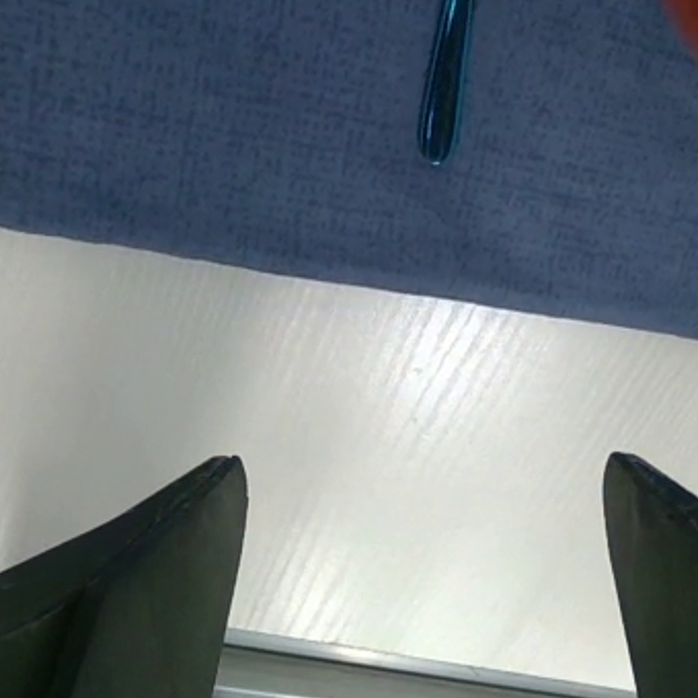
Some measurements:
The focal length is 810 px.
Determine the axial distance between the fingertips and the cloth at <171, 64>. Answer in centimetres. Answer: 10.6 cm.
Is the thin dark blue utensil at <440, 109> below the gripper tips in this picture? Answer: No.
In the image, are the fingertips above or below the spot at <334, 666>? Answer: Above.
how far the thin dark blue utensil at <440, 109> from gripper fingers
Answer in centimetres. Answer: 12.0 cm.
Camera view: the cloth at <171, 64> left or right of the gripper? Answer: Left.
